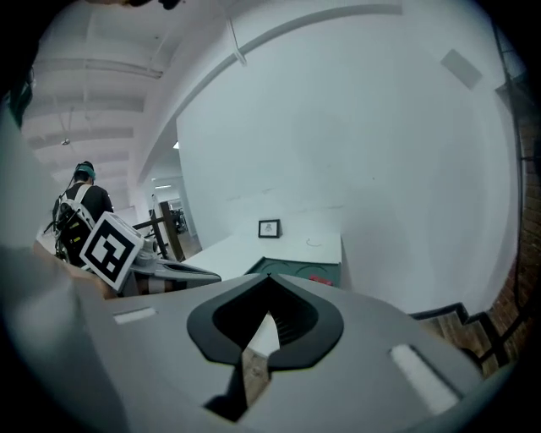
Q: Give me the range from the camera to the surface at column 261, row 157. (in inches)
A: Its depth is about 27.7 inches.
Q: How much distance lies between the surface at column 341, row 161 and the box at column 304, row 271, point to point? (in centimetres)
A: That's roughly 50.3 centimetres.
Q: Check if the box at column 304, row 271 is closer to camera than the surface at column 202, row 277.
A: No.
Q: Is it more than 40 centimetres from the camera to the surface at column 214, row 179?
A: Yes.
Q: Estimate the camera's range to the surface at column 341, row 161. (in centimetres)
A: It's 52.9 centimetres away.
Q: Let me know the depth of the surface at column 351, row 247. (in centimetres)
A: Roughly 58.6 centimetres.
